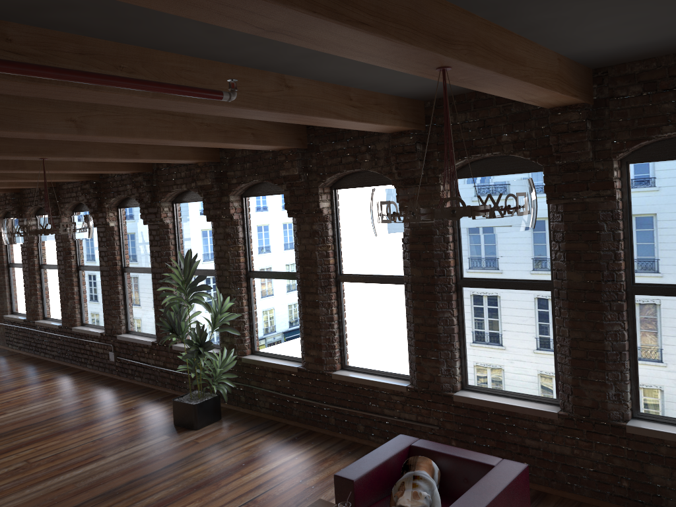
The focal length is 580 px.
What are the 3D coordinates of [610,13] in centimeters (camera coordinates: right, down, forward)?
(142, -111, 304)

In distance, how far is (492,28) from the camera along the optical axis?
121 inches

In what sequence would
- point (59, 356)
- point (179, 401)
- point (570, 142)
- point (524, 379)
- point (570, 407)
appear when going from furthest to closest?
point (59, 356), point (179, 401), point (524, 379), point (570, 407), point (570, 142)

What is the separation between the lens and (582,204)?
4546mm

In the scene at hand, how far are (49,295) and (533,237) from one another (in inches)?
365

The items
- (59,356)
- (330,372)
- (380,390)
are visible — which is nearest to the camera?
(380,390)

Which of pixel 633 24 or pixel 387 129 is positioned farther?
pixel 387 129

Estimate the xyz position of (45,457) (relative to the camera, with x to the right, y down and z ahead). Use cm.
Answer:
(-312, 247, 625)

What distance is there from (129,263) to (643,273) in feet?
23.9

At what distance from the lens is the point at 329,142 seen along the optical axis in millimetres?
6086

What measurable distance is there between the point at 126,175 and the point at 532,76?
6.66m

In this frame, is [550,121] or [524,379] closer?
[550,121]

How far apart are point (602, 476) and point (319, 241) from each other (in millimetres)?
3390

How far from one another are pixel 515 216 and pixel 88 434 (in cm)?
617

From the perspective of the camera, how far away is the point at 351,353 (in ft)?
20.8

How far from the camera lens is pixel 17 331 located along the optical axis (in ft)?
38.0

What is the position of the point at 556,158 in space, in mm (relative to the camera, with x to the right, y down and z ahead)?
(1691, -528, 4520)

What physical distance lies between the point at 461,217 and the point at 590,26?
1.58 m

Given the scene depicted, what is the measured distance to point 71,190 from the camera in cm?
969

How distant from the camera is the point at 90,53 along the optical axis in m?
2.90

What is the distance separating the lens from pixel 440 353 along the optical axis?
17.9ft

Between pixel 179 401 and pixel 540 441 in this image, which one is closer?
pixel 540 441

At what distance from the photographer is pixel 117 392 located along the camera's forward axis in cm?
845
